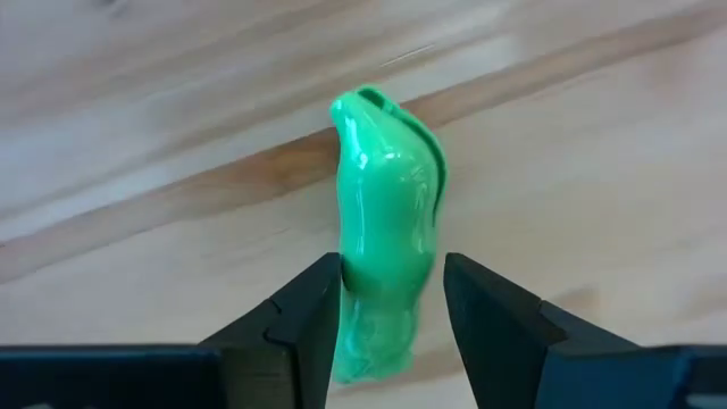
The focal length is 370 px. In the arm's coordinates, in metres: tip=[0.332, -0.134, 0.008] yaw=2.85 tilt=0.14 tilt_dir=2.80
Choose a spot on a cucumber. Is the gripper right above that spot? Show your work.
Cucumber: at (386, 245)
Going straight down, the gripper lands at: (400, 272)
Error right in the picture ≈ -0.005 m
Error up in the picture ≈ 0.013 m
Picture right, in the arm's axes = (cos(yaw), sin(yaw)) = (cos(2.85), sin(2.85)) = (-0.958, 0.287)
Picture up, in the arm's axes = (-sin(yaw), cos(yaw)) = (-0.287, -0.958)
Move = error right × picture right + error up × picture up = -0.005 × (-0.958, 0.287) + 0.013 × (-0.287, -0.958) = (0.001, -0.014) m
New position = tip + move = (0.332, -0.134) + (0.001, -0.014) = (0.333, -0.148) m
Length of the move = √(0.001² + (-0.014)²) = 0.014 m
Lined up (within 0.02 m)? 0.014 < 0.02, so yes
